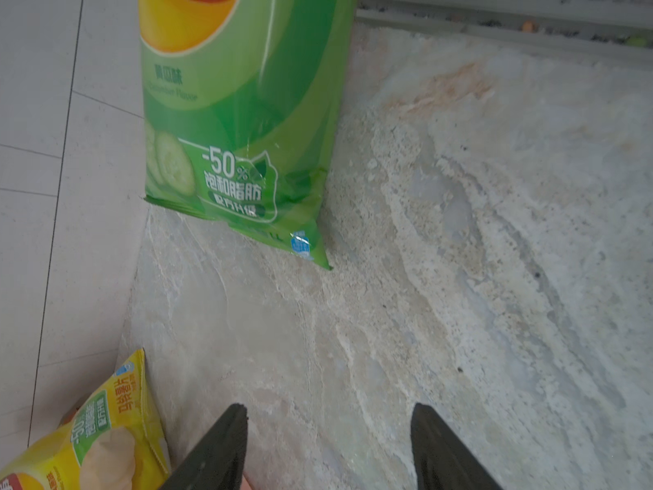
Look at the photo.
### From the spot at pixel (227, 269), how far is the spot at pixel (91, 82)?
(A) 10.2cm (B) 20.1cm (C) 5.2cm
B

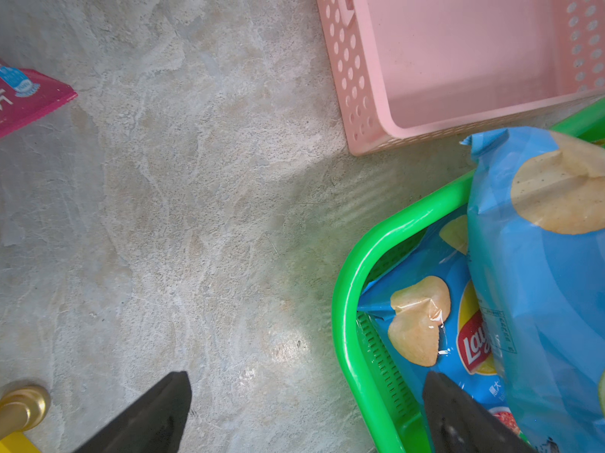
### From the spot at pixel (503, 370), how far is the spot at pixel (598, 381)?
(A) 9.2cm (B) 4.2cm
B

